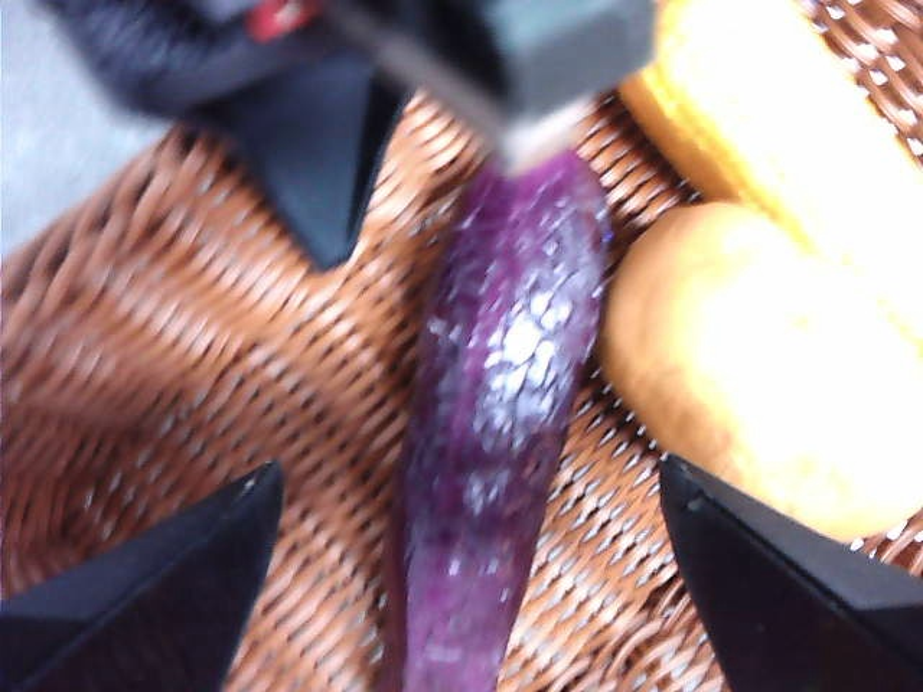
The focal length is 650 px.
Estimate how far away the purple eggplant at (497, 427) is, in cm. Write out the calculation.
Real size ≈ 3.2 cm
Endpoints: (413, 404), (561, 445)
Size in pixels = √((561 - 413)² + (445 - 404)²) = 154 px
Depth = focal length × real size / size in pixels = 650 × 3.2 / 154 = 13.5 cm
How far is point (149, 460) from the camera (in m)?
0.16
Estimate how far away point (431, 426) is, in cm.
13.0
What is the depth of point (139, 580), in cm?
6.9
